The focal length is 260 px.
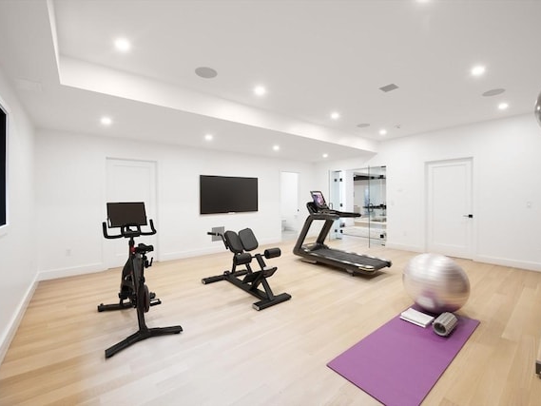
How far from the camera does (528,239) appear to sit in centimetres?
458

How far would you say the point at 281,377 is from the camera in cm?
197

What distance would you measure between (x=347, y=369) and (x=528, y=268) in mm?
4855

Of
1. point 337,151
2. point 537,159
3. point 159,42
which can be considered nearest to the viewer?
point 159,42

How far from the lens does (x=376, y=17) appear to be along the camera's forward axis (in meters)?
2.22

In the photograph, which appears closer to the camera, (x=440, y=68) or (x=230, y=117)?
(x=440, y=68)

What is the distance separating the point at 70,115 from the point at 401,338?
16.6 feet

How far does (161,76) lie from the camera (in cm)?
330

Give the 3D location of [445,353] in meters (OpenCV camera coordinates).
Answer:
(1.54, 1.32, 2.20)

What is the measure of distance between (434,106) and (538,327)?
3.39m

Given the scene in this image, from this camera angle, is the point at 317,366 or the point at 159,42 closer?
the point at 317,366

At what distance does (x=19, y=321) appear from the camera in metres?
2.89

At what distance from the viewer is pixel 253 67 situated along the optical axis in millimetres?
3088

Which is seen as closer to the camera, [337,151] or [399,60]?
[399,60]

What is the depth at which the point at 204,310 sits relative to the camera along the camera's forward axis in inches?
124

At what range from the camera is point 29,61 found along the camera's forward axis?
2.41 metres

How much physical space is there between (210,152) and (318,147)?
2.65 m

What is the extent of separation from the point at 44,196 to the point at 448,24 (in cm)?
604

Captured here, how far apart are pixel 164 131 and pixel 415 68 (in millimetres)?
4024

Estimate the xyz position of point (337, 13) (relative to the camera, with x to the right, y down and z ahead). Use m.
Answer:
(0.57, -1.62, 2.18)

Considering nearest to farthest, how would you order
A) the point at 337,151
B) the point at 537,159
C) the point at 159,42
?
the point at 159,42, the point at 537,159, the point at 337,151

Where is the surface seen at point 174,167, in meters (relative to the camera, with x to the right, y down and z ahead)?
(-2.13, -0.79, 5.81)

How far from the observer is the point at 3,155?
2.63m
